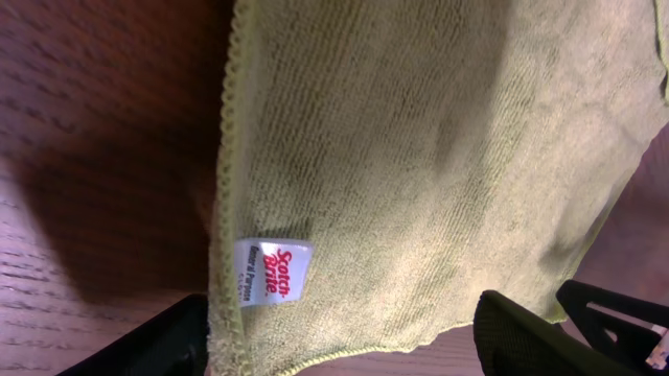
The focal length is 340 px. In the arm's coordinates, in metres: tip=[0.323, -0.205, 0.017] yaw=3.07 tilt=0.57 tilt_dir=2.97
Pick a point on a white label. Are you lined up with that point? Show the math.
White label: at (273, 260)
Going straight down, the gripper lands at: (305, 271)
Error right in the picture ≈ -0.010 m
Error up in the picture ≈ 0.007 m
Picture right, in the arm's axes = (cos(yaw), sin(yaw)) = (cos(3.07), sin(3.07)) = (-0.997, 0.072)
Picture up, in the arm's axes = (-sin(yaw), cos(yaw)) = (-0.072, -0.997)
Move = error right · picture right + error up · picture up = -0.010 · (-0.997, 0.072) + 0.007 · (-0.072, -0.997) = (0.009, -0.008) m
Target = tip + move = (0.323, -0.205) + (0.009, -0.008) = (0.332, -0.213) m
Length of the move = √(0.009² + (-0.008)²) = 0.012 m
Lined up (within 0.02 m)? 0.012 < 0.02, so yes
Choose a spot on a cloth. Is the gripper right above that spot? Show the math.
Cloth: at (440, 126)
Going straight down, the gripper lands at: (305, 271)
Error right in the picture ≈ 0.062 m
Error up in the picture ≈ 0.035 m
Picture right, in the arm's axes = (cos(yaw), sin(yaw)) = (cos(3.07), sin(3.07)) = (-0.997, 0.072)
Picture up, in the arm's axes = (-sin(yaw), cos(yaw)) = (-0.072, -0.997)
Move = error right · picture right + error up · picture up = 0.062 · (-0.997, 0.072) + 0.035 · (-0.072, -0.997) = (-0.064, -0.030) m
Target = tip + move = (0.323, -0.205) + (-0.064, -0.030) = (0.259, -0.235) m
Length of the move = √((-0.064)² + (-0.030)²) = 0.071 m
Lined up (within 0.02 m)? 0.071 ≥ 0.02, so no
